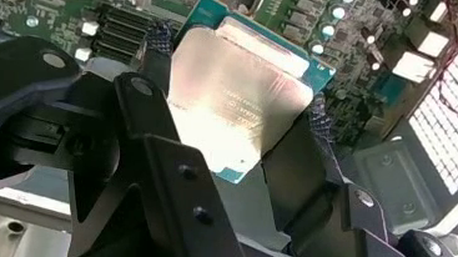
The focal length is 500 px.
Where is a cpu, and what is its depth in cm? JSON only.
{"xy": [242, 92], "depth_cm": 14.1}
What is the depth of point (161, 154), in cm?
8.8
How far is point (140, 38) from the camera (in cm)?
34.4
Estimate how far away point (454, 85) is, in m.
0.304
